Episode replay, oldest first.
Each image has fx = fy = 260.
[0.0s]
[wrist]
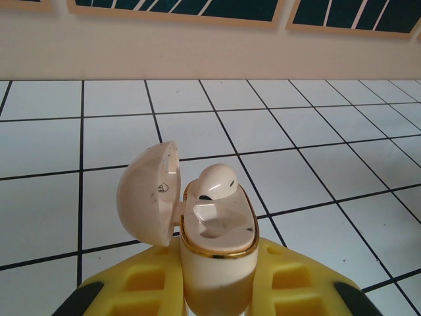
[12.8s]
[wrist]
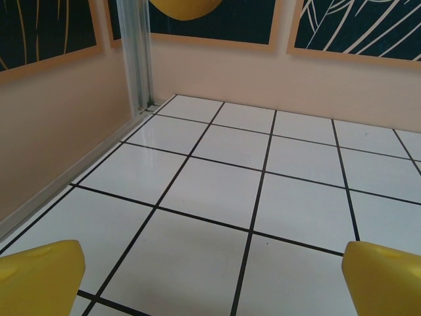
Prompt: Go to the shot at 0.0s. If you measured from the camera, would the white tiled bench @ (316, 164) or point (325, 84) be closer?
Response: the white tiled bench @ (316, 164)

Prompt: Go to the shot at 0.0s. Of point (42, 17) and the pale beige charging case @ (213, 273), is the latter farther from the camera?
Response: no

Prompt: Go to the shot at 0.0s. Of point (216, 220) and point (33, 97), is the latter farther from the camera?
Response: yes

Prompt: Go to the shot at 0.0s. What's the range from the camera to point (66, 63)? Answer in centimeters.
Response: 40.1 centimetres

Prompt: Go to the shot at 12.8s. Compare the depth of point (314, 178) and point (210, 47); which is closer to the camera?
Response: point (314, 178)

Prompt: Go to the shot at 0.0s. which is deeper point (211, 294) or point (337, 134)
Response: point (337, 134)

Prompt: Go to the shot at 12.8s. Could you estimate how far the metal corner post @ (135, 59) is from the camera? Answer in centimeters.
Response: 48.4 centimetres

